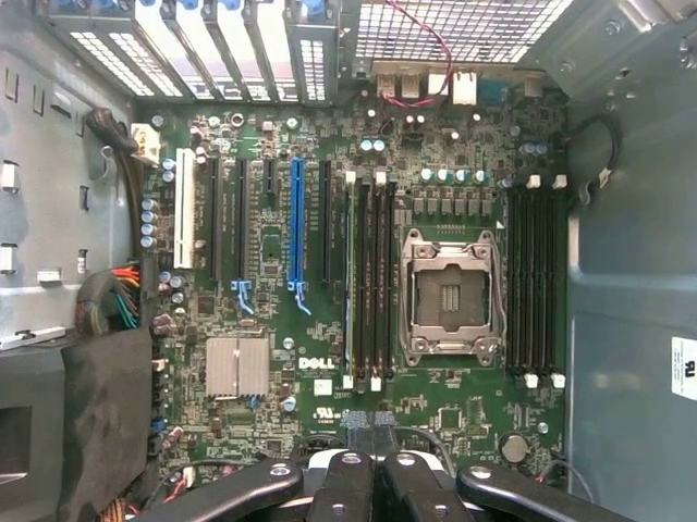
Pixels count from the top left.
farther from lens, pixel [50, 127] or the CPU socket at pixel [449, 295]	The CPU socket at pixel [449, 295].
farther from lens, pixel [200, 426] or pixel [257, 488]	Pixel [200, 426].
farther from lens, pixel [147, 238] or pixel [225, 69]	Pixel [147, 238].
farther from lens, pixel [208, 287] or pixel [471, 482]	Pixel [208, 287].
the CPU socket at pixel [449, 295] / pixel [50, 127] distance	27.5 cm.
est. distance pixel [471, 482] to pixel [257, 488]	4.2 cm.
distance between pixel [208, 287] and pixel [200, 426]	10.5 cm.
